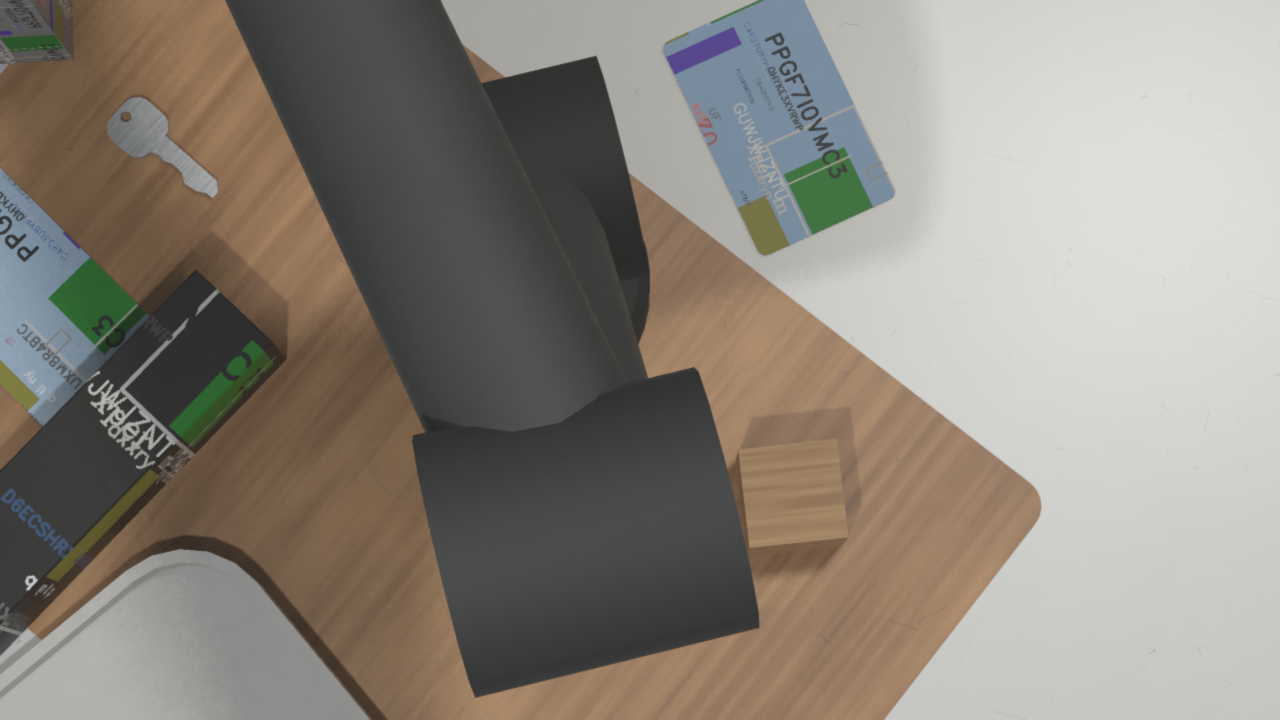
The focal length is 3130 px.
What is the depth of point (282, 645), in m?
1.090
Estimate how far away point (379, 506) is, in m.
1.101
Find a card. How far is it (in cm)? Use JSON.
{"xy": [778, 122], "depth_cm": 112.1}
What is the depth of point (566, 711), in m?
1.090
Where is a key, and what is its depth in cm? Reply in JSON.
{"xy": [156, 141], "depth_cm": 111.7}
